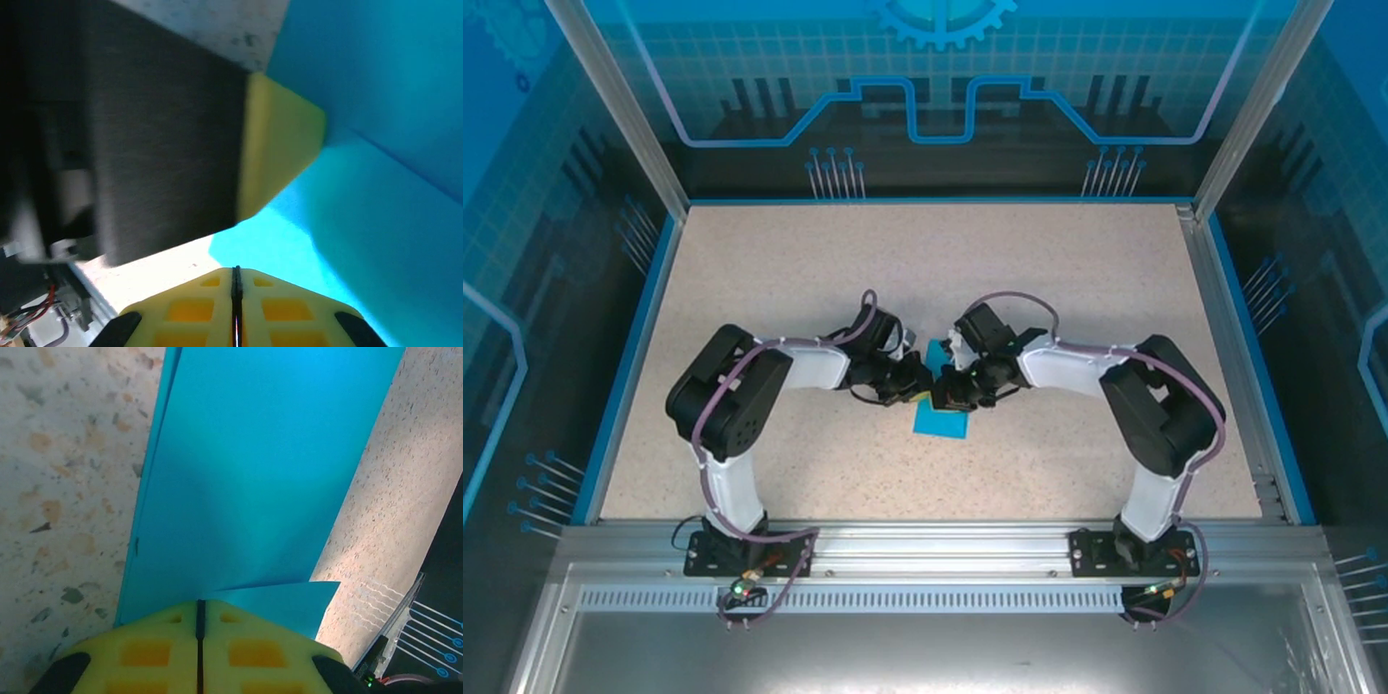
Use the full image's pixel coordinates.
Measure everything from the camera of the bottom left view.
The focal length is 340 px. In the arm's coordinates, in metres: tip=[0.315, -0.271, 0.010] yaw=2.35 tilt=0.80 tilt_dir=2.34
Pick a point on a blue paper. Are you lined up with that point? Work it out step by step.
Blue paper: at (264, 443)
Where the gripper would land, going straight down: (194, 613)
Error right in the picture: about 0.024 m
Error up in the picture: about 0.045 m
Picture right, in the arm's axes = (cos(yaw), sin(yaw)) = (cos(2.35), sin(2.35)) = (-0.703, 0.711)
Picture up, in the arm's axes = (-sin(yaw), cos(yaw)) = (-0.711, -0.703)
Move = error right * picture right + error up * picture up = 0.024 * (-0.703, 0.711) + 0.045 * (-0.711, -0.703) = (-0.049, -0.015) m
Target = tip + move = (0.315, -0.271) + (-0.049, -0.015) = (0.266, -0.286) m
Length of the move = sqrt((-0.049)^2 + (-0.015)^2) = 0.051 m
Lined up (within 0.02 m)? 0.051 >= 0.02, so no
